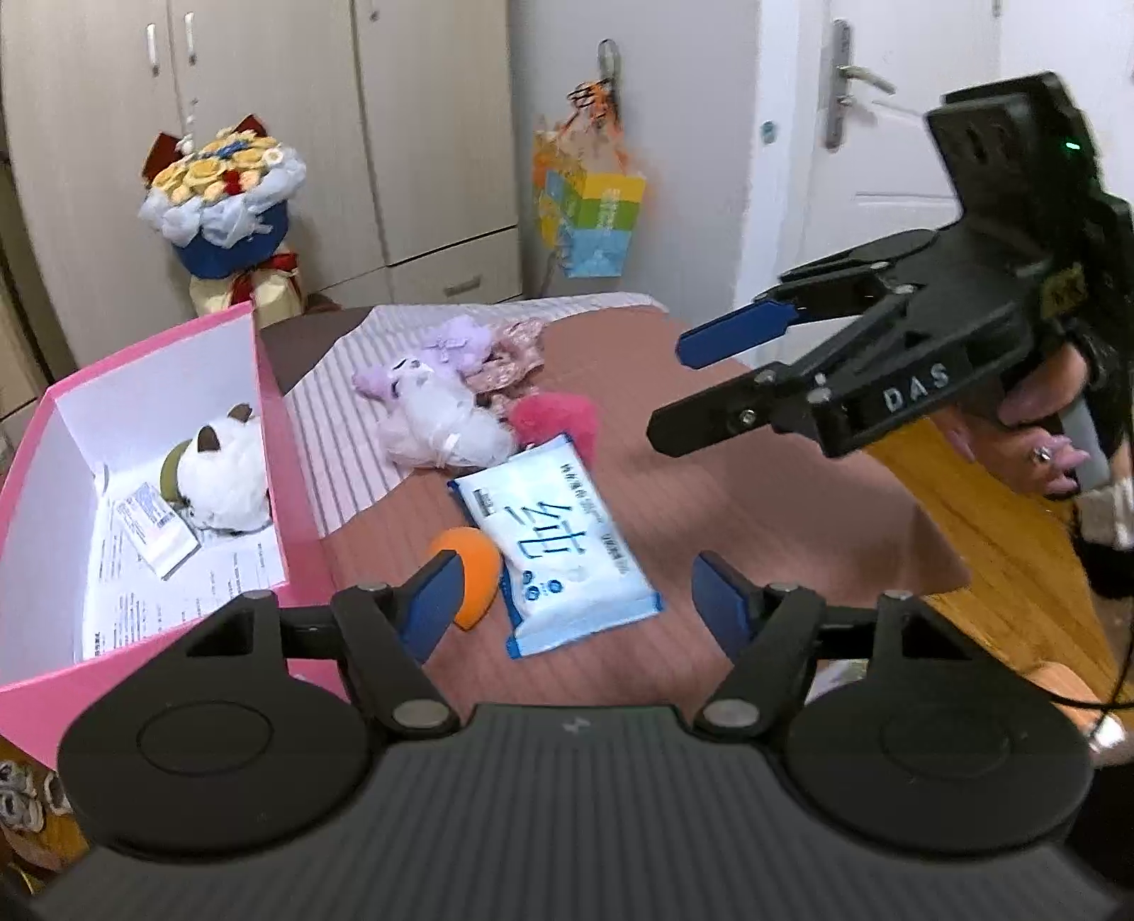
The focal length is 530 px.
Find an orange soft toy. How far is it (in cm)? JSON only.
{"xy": [478, 555], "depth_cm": 26.6}
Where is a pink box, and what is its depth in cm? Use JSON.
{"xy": [127, 407], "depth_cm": 31.3}
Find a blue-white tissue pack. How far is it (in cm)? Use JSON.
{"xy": [573, 580], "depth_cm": 26.6}
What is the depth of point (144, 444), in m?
0.34
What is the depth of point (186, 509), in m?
0.30
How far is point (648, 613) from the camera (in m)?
0.27
